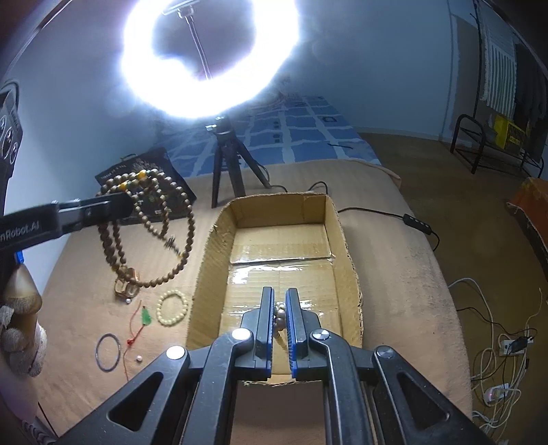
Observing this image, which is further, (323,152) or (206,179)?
(323,152)

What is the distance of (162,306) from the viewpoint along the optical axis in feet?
0.945

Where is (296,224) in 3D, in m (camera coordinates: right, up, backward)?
(0.035, 0.023, -0.364)

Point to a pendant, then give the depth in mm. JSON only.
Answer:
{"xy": [147, 316], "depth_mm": 276}

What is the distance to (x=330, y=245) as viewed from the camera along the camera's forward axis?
31.5 centimetres

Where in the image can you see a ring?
(108,351)

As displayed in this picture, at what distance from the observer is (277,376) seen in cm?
20.0

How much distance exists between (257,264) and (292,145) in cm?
46.7

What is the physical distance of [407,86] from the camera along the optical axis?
109.2cm

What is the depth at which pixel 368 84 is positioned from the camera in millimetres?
1159

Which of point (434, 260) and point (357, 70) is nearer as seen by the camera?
point (434, 260)

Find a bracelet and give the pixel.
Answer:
(172,307)

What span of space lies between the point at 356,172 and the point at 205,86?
1.263ft

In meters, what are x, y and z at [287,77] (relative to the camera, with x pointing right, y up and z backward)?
(0.058, 0.780, -0.805)

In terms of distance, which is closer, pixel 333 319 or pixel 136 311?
pixel 333 319

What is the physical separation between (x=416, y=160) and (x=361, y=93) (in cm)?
65.6

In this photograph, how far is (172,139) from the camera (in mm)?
905

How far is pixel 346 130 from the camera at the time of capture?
703 millimetres

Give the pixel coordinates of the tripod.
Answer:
(225, 164)

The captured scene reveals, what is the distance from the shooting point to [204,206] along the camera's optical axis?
0.445 m

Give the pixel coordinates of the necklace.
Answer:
(150, 219)

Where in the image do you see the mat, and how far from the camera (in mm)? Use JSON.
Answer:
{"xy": [393, 246], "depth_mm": 312}

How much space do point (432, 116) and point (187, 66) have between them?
77.50 inches
